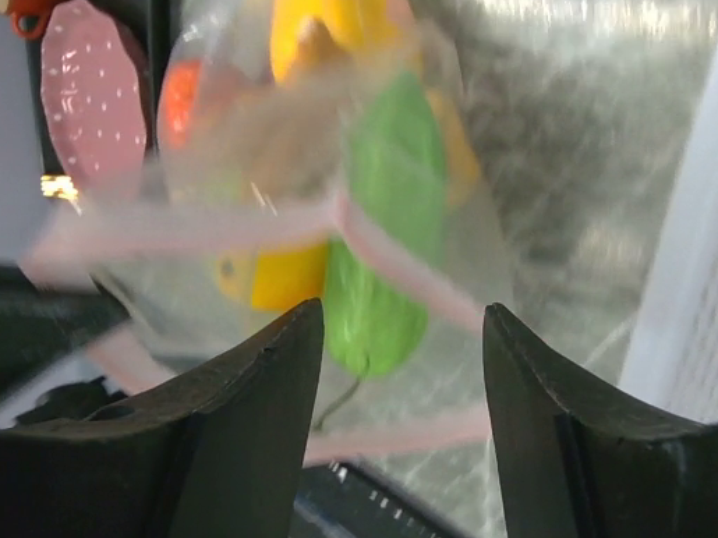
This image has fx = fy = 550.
Compute the distance along the gripper's forward axis from the finger tips to the cucumber. (Unit: centimetres) -> Approximately 3.8 cm
Which way is the cucumber from the fingertips, left or right, and how far, in centimetres? -> 1.3 cm to the left
